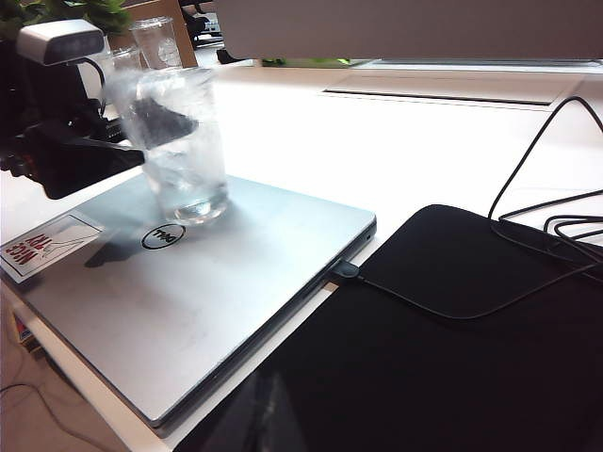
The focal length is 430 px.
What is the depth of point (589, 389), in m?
0.214
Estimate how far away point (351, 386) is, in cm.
23.8
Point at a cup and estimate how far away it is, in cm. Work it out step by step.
Pixel: (154, 33)
Opposite edges: (139, 47), (175, 40)
Size in pixels = √((175 - 139)² + (47 - 40)²) = 37 px
Physical size ≈ 7.6 cm
Depth = focal length × physical size / size in pixels = 430 × 7.6 / 37 = 88.3 cm
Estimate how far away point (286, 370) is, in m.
0.255
